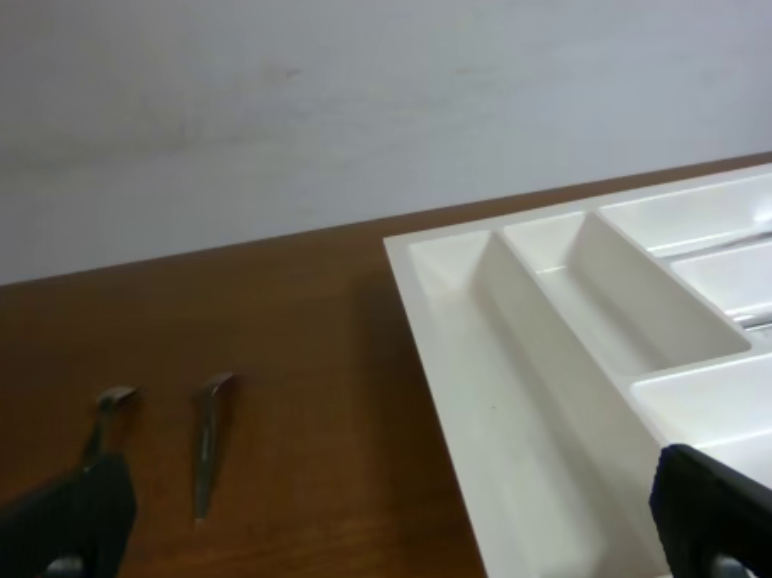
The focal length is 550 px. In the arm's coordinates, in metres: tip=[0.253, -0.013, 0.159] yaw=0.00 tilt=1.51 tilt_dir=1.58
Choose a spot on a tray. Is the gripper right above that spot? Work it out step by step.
Tray: at (497, 383)
Spot straight below the gripper: below the picture
Error right in the picture ≈ 0.043 m
Error up in the picture ≈ 0.213 m
Picture right, in the arm's axes = (cos(yaw), sin(yaw)) = (cos(0.00), sin(0.00)) = (1.000, 0.000)
Picture up, in the arm's axes = (-sin(yaw), cos(yaw)) = (0.000, 1.000)
Move = error right · picture right + error up · picture up = 0.043 · (1.000, 0.000) + 0.213 · (0.000, 1.000) = (0.043, 0.213) m
Goal = tip + move = (0.253, -0.013) + (0.043, 0.213) = (0.296, 0.200) m
Distance to move = √(0.043² + 0.213²) = 0.217 m
Lined up (within 0.02 m)? 0.217 ≥ 0.02, so no
